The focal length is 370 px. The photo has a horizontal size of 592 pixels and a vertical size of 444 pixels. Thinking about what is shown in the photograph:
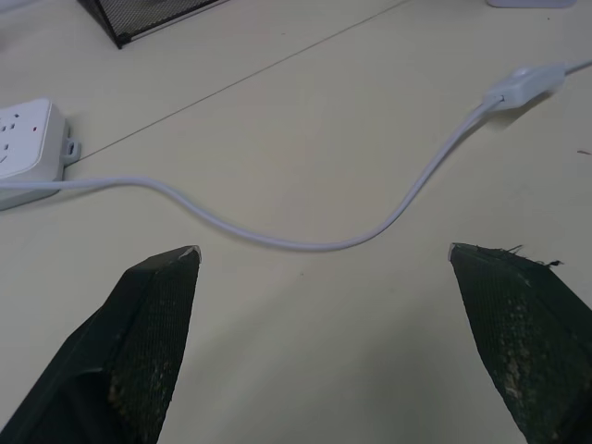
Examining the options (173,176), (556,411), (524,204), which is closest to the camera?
(556,411)

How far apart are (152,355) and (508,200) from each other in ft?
0.653

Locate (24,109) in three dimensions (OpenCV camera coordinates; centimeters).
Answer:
(-22.0, -9.3, 29.0)

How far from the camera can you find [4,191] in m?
0.254

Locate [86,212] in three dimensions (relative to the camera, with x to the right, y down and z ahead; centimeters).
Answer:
(-14.3, -0.8, 24.5)

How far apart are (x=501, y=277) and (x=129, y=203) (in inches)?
9.00

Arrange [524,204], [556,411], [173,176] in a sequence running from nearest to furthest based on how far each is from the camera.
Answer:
[556,411] < [524,204] < [173,176]

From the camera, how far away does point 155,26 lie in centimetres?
42.7

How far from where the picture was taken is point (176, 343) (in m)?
0.083

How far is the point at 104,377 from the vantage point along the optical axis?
0.056m

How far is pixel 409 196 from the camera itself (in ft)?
0.694

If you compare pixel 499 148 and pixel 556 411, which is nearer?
pixel 556 411

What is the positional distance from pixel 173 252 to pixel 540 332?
3.20 inches

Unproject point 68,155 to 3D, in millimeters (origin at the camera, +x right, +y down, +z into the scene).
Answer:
(-177, -53, 280)

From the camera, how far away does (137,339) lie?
0.210 ft

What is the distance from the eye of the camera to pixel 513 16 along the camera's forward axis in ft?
1.040

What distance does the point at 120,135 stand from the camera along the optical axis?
290 millimetres

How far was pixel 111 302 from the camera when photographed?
0.066m

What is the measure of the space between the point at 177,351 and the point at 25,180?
0.244m

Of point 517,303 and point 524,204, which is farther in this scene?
point 524,204

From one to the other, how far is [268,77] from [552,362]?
30.5cm

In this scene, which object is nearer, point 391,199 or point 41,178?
point 391,199

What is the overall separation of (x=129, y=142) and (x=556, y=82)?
30.0 cm
